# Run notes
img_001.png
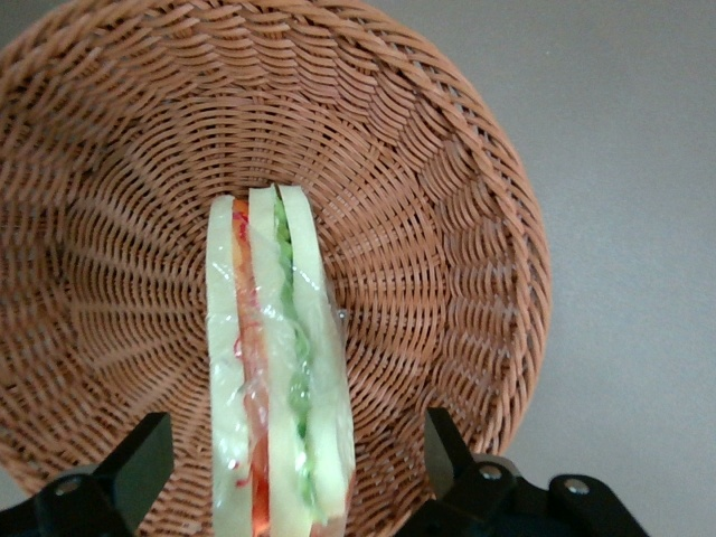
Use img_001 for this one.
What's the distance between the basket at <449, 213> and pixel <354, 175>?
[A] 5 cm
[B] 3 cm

A

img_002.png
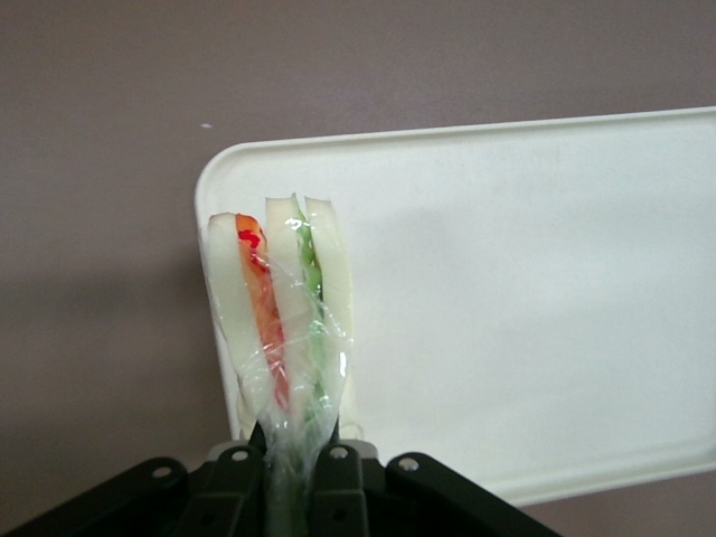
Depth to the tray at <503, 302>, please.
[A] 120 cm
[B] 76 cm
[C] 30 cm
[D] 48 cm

C

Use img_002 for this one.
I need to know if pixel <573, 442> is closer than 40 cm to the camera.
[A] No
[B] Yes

B

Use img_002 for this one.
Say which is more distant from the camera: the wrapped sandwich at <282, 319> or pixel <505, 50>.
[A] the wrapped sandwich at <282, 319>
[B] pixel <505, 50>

B

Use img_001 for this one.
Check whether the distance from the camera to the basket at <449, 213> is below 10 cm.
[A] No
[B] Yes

A

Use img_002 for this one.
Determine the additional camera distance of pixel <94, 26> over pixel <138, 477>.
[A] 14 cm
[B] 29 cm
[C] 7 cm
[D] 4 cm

A

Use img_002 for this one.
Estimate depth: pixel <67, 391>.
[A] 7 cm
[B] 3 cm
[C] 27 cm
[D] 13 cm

C

